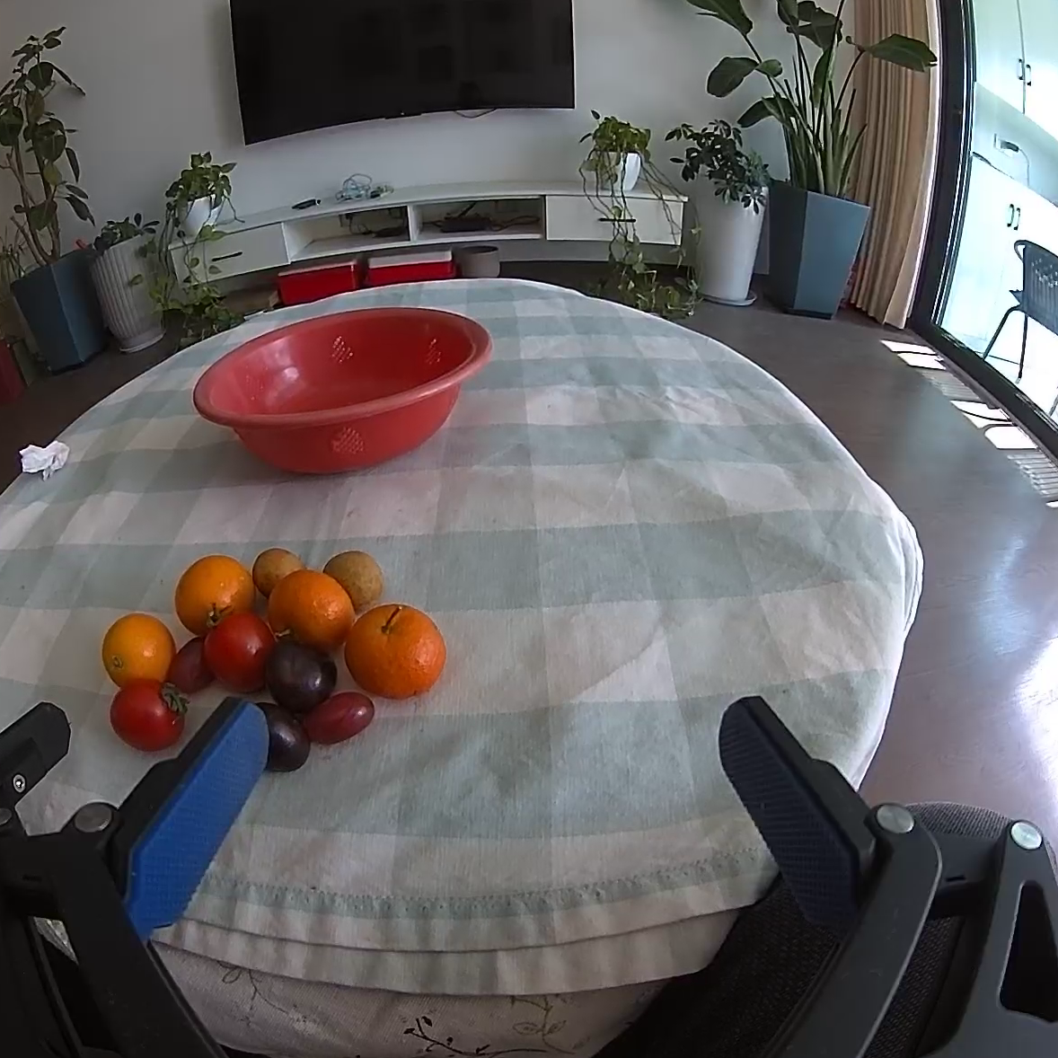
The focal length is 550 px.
what depth is the red plastic bowl at pixel <352, 389> at
Round it. 41 centimetres
Do you know how wide the large orange at pixel <397, 644> is? Round it. 4 centimetres
Of the large orange at pixel <397, 644> and the white tissue at pixel <52, 458>, which has the smaller depth? the large orange
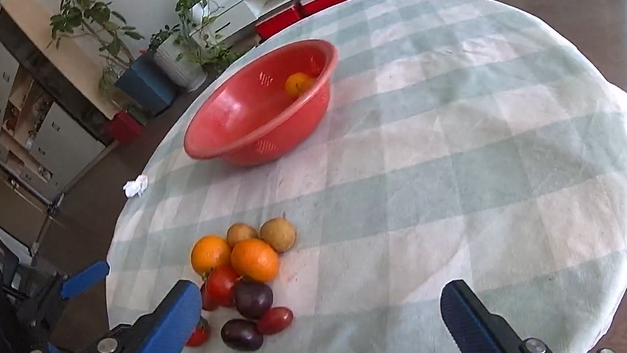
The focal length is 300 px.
what depth is the red tomato at pixel <278, 319> at
Round it. 19 centimetres
